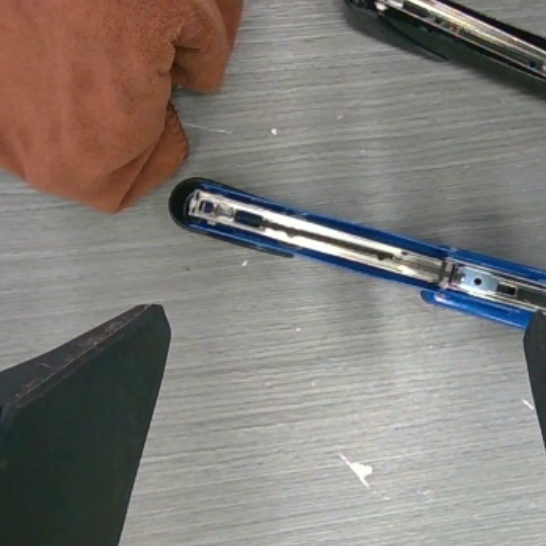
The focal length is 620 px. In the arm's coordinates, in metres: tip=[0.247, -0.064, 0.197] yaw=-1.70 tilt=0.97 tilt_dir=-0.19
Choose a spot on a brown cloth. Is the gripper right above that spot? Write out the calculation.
Brown cloth: pixel (50, 11)
Where the gripper would land: (320, 311)
Gap right in the image ≈ -0.114 m
Gap up in the image ≈ 0.122 m
Image right, in the arm's axes = (cos(yaw), sin(yaw)) = (cos(-1.70), sin(-1.70)) = (-0.129, -0.992)
Image up, in the arm's axes = (-sin(yaw), cos(yaw)) = (0.992, -0.129)
Move = gap right × image right + gap up × image up = -0.114 × (-0.129, -0.992) + 0.122 × (0.992, -0.129) = (0.136, 0.097) m
New position = tip + move = (0.247, -0.064) + (0.136, 0.097) = (0.383, 0.033) m
Distance to move = √(0.136² + 0.097²) = 0.167 m
Lined up (within 0.02 m)? 0.167 ≥ 0.02, so no
